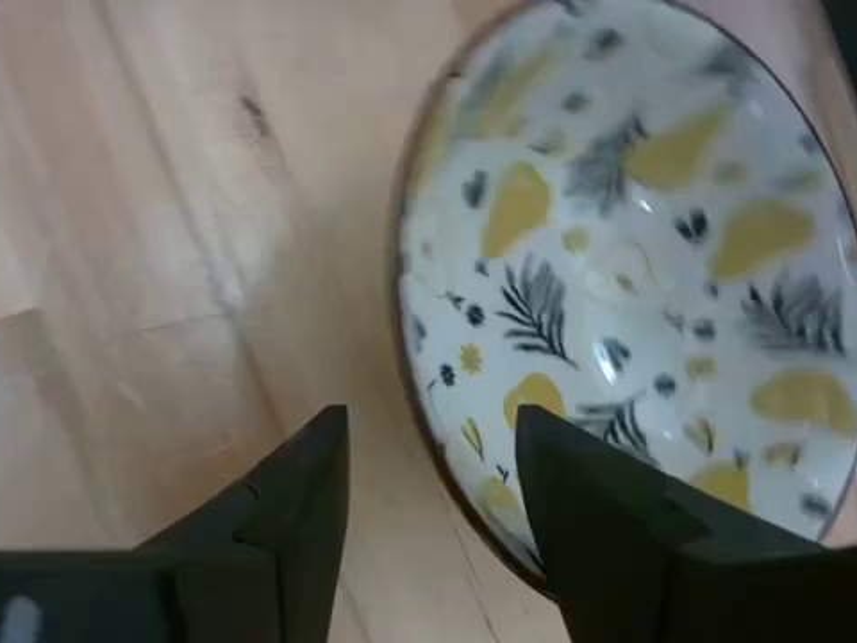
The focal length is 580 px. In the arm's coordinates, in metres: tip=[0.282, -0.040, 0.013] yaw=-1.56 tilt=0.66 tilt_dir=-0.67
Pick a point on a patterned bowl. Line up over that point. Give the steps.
Patterned bowl: pixel (631, 279)
Where the gripper would land: (374, 418)
Error right in the image ~ 0.073 m
Error up in the image ~ 0.038 m
Image right, in the arm's axes = (cos(yaw), sin(yaw)) = (cos(-1.56), sin(-1.56)) = (0.011, -1.000)
Image up, in the arm's axes = (-sin(yaw), cos(yaw)) = (1.000, 0.011)
Move = error right * image right + error up * image up = 0.073 * (0.011, -1.000) + 0.038 * (1.000, 0.011) = (0.039, -0.073) m
New position = tip + move = (0.282, -0.040) + (0.039, -0.073) = (0.321, -0.113) m
Distance to move = sqrt(0.039**2 + (-0.073)**2) = 0.083 m
Lined up already (within 0.02 m)? 0.083 >= 0.02, so no
